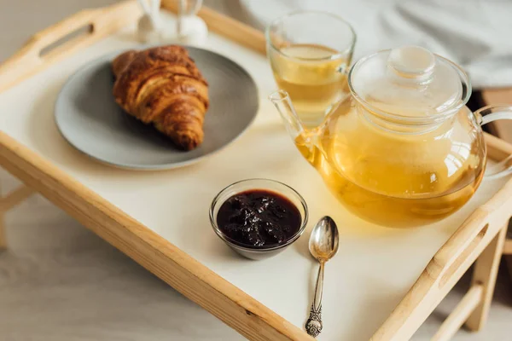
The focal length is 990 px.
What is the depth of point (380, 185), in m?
0.83
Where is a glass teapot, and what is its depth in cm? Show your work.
Position in the image: (399, 138)
Endpoints: (293, 138), (510, 118)
Size in the image = √((510 − 293)² + (138 − 118)²) = 218 px
Physical size ≈ 18.3 cm
Depth = focal length × physical size / size in the image = 990 × 18.3 / 218 = 83.1 cm
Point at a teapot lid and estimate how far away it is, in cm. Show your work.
Position in the image: (410, 83)
Endpoints: (349, 76), (470, 89)
Size in the image = √((470 − 349)² + (89 − 76)²) = 122 px
Physical size ≈ 10.1 cm
Depth = focal length × physical size / size in the image = 990 × 10.1 / 122 = 82.0 cm
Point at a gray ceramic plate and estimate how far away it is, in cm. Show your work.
Position in the image: (141, 139)
Endpoints: (57, 125), (257, 105)
Size in the image = √((257 − 57)² + (125 − 105)²) = 201 px
Physical size ≈ 20.3 cm
Depth = focal length × physical size / size in the image = 990 × 20.3 / 201 = 100.0 cm
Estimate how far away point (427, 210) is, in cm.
84.3
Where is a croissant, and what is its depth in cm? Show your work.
Position in the image: (163, 92)
Endpoints: (125, 52), (203, 136)
Size in the image = √((203 − 125)² + (136 − 52)²) = 115 px
Physical size ≈ 11.4 cm
Depth = focal length × physical size / size in the image = 990 × 11.4 / 115 = 98.1 cm
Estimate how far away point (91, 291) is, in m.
1.15
